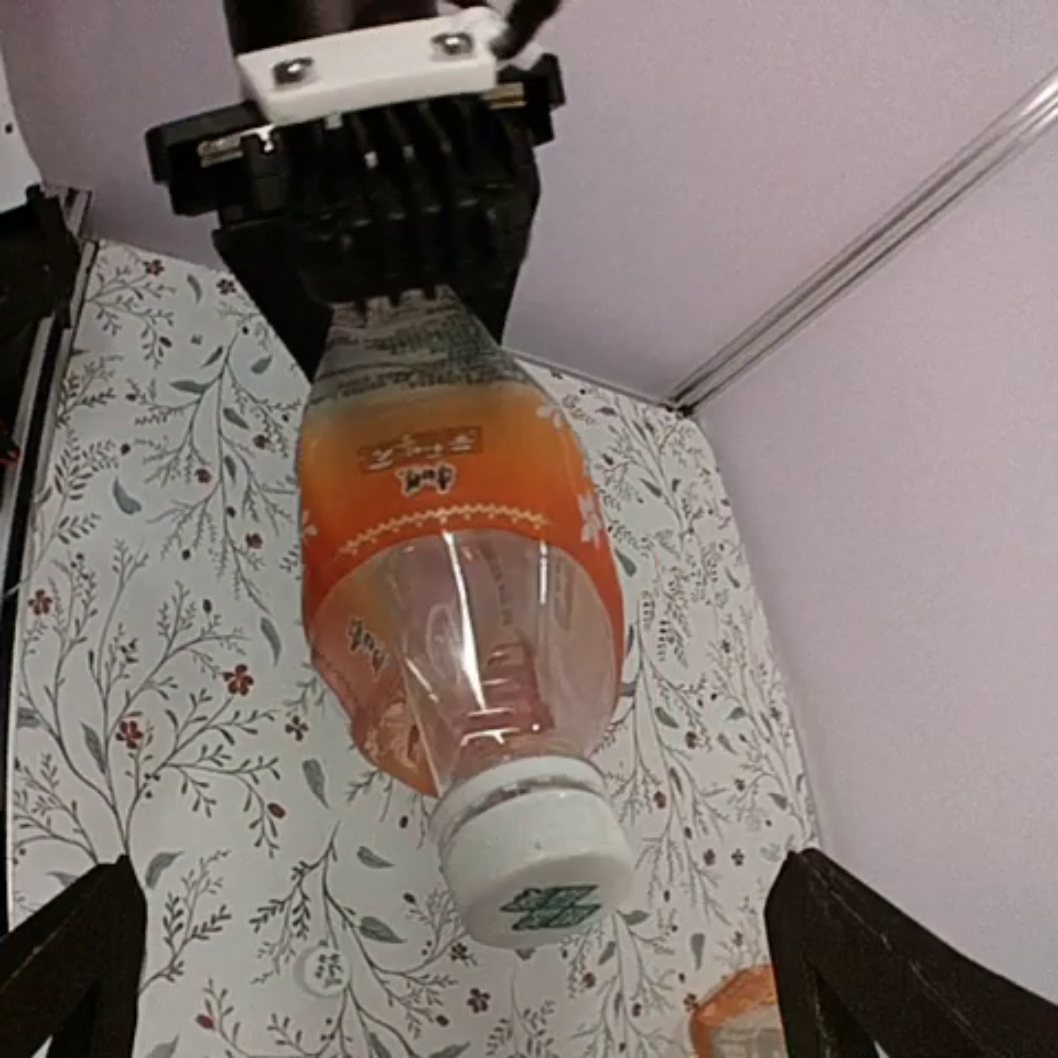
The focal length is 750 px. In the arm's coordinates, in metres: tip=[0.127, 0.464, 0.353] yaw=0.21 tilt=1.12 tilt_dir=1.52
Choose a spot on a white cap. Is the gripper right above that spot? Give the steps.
White cap: at (534, 849)
Where the gripper would land: (165, 953)
Error right in the image ≈ 0.011 m
Error up in the image ≈ 0.009 m
Image right, in the arm's axes = (cos(yaw), sin(yaw)) = (cos(0.21), sin(0.21)) = (0.978, 0.208)
Image up, in the arm's axes = (-sin(yaw), cos(yaw)) = (-0.208, 0.978)
Move = error right * image right + error up * image up = 0.011 * (0.978, 0.208) + 0.009 * (-0.208, 0.978) = (0.009, 0.011) m
Target = tip + move = (0.127, 0.464) + (0.009, 0.011) = (0.136, 0.475) m
Distance to move = sqrt(0.009^2 + 0.011^2) = 0.014 m
Lined up (within 0.02 m)? 0.014 < 0.02, so yes
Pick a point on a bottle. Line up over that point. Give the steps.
Bottle: at (459, 596)
Where the gripper would land: (165, 953)
Error right in the image ≈ 0.005 m
Error up in the image ≈ 0.054 m
Image right, in the arm's axes = (cos(yaw), sin(yaw)) = (cos(0.21), sin(0.21)) = (0.978, 0.208)
Image up, in the arm's axes = (-sin(yaw), cos(yaw)) = (-0.208, 0.978)
Move = error right * image right + error up * image up = 0.005 * (0.978, 0.208) + 0.054 * (-0.208, 0.978) = (-0.006, 0.054) m
Target = tip + move = (0.127, 0.464) + (-0.006, 0.054) = (0.121, 0.518) m
Distance to move = sqrt((-0.006)^2 + 0.054^2) = 0.054 m
Lined up before the move (within 0.02 m)? 0.054 >= 0.02, so no
